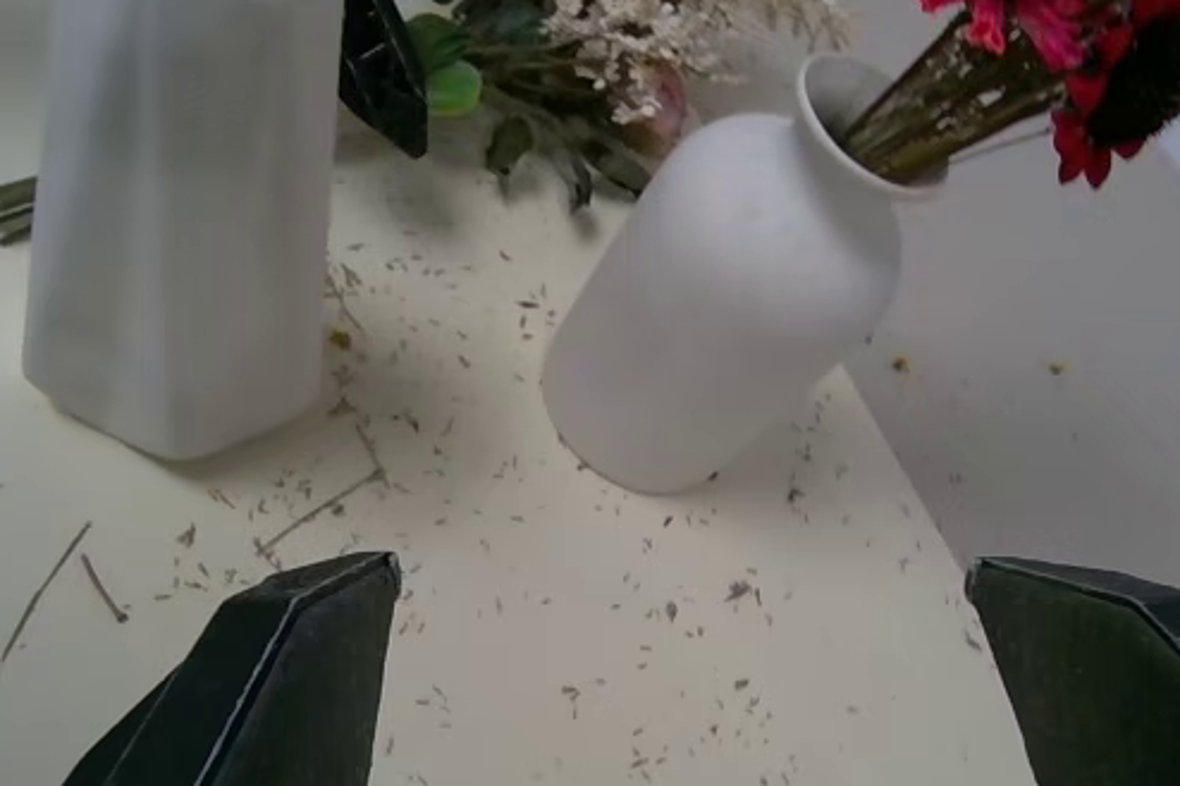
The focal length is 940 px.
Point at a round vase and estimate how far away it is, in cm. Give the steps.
Position in the image: (748, 273)
Edge pixels: (648, 191), (837, 363)
Size in pixels = sqrt((837 - 648)**2 + (363 - 191)**2) = 256 px
Real size ~ 7.2 cm
Distance = focal length * real size / size in pixels = 940 * 7.2 / 256 = 26.4 cm
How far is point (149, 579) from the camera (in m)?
0.25
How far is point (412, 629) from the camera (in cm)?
27.7
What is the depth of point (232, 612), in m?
0.08
